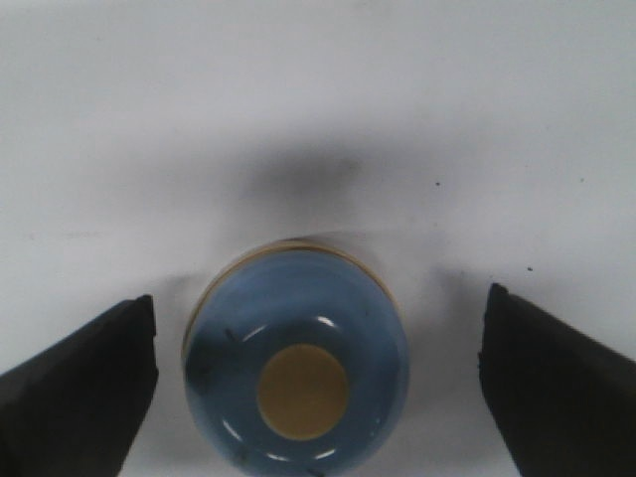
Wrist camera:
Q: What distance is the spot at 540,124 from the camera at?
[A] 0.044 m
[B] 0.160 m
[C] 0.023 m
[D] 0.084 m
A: B
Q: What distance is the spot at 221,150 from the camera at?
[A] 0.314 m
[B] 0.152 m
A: B
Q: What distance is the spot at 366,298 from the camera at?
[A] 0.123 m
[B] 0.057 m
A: A
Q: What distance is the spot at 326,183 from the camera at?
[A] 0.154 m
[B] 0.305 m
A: A
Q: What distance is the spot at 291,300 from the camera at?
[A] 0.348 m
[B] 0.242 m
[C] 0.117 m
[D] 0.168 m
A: C
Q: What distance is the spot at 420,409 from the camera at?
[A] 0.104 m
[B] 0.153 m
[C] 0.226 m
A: B
